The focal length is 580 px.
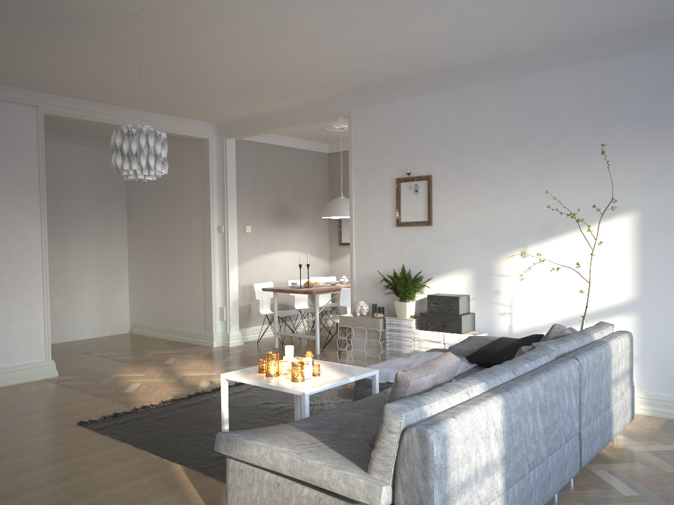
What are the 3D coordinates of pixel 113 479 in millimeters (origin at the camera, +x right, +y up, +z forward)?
(-1251, -1218, 3268)

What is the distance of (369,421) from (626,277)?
8.63 ft

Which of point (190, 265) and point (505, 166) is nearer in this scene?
point (505, 166)

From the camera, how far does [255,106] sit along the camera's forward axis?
631cm

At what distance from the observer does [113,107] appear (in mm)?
6205

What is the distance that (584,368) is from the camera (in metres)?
3.07

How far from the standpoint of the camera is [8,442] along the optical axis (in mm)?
3906

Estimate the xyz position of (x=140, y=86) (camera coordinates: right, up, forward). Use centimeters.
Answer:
(-184, 164, 546)

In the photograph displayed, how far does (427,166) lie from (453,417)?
370 cm

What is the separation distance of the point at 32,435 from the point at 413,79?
423 cm

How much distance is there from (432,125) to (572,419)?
3212 millimetres

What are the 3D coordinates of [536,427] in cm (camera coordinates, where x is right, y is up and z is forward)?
(87, -73, 256)

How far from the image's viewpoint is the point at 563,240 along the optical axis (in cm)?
466

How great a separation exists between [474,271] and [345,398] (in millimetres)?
1591

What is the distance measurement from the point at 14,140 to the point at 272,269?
3591 mm

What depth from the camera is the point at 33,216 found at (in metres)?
5.68

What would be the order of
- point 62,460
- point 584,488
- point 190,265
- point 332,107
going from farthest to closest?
1. point 190,265
2. point 332,107
3. point 62,460
4. point 584,488

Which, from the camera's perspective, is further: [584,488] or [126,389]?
[126,389]

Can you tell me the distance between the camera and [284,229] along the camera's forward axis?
8.29 m

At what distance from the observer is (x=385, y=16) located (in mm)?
3830

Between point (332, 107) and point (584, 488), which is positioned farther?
point (332, 107)

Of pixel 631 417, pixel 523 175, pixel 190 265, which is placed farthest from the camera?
pixel 190 265

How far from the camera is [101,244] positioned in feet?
27.2
